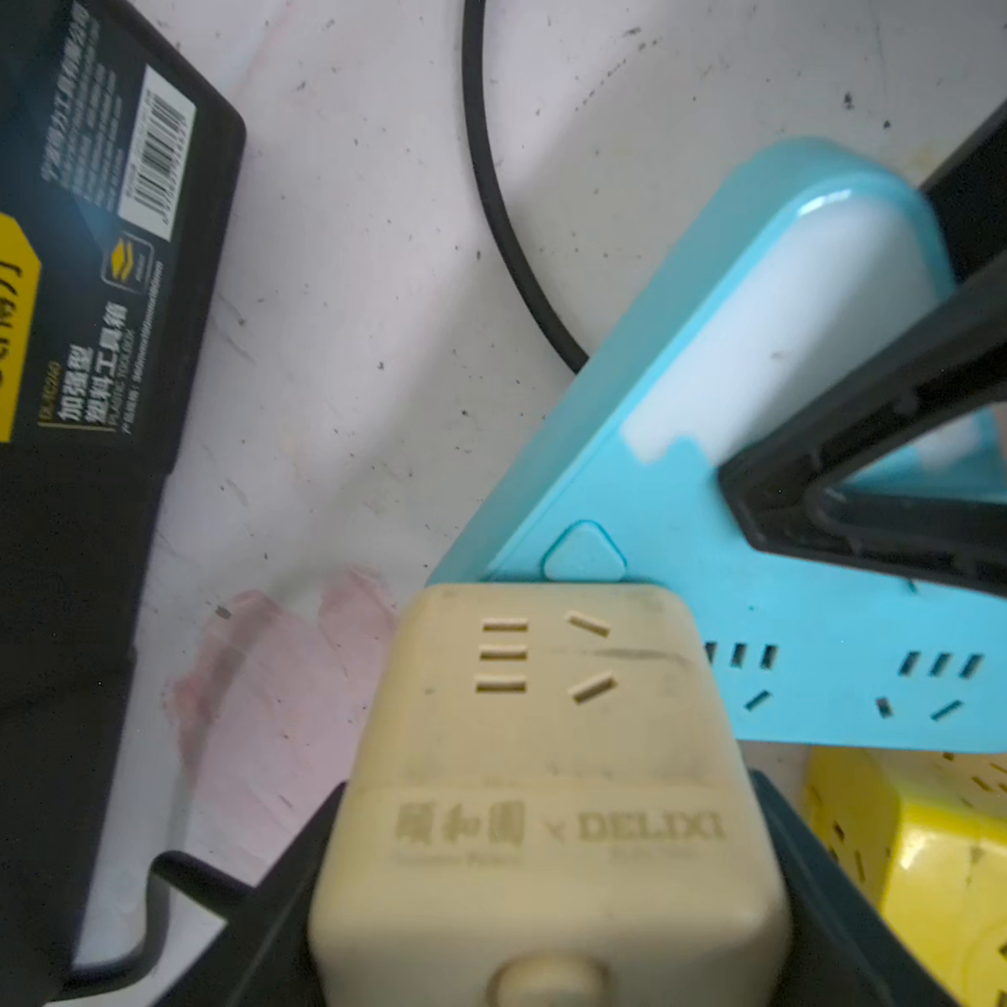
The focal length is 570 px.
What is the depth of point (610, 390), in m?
0.102
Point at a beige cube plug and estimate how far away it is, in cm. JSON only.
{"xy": [550, 862], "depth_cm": 6.4}
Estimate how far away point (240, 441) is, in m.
0.217
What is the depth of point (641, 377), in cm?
9.6
